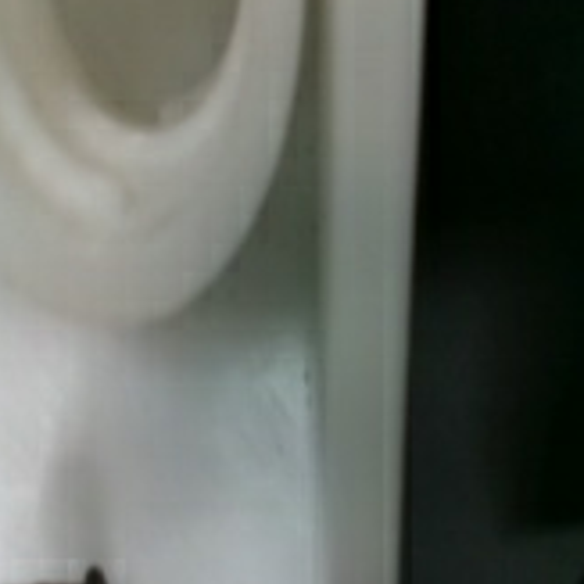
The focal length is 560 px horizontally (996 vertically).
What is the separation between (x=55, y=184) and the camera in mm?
84

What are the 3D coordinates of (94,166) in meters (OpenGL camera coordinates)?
(-0.029, 0.010, -0.084)

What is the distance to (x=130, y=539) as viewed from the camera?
99 millimetres

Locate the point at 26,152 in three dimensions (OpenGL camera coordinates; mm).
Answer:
(-38, 11, -83)

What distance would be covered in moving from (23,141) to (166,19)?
0.074ft

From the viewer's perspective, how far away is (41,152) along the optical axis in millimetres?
83

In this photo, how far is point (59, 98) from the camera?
0.08m

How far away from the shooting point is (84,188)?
8.4 centimetres

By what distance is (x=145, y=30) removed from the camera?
8.4 cm

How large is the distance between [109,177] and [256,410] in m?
0.03

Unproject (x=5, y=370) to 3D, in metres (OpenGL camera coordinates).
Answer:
(-0.046, -0.007, -0.092)

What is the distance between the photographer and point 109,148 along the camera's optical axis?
8.4cm

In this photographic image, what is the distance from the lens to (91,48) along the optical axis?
3.33 inches

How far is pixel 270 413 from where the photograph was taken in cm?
9.3
